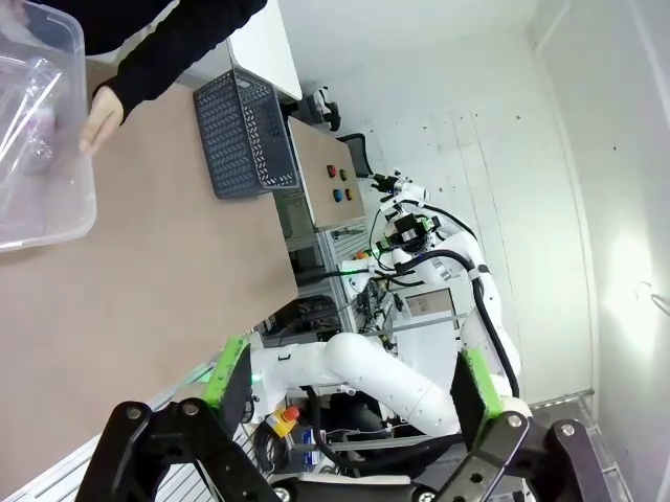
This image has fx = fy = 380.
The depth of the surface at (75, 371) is 0.441 m.
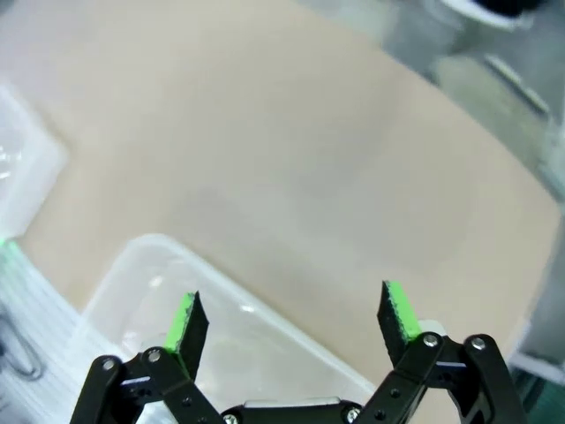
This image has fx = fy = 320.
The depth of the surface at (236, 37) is 0.450 m.
